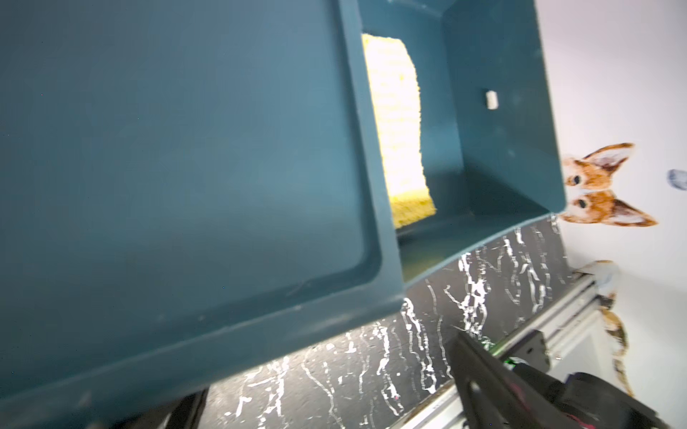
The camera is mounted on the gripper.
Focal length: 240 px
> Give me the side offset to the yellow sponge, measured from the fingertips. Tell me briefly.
Around 3.4 cm right.
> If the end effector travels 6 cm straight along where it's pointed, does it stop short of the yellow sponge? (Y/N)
Y
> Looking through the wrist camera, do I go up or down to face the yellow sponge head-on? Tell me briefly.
Direction: up.
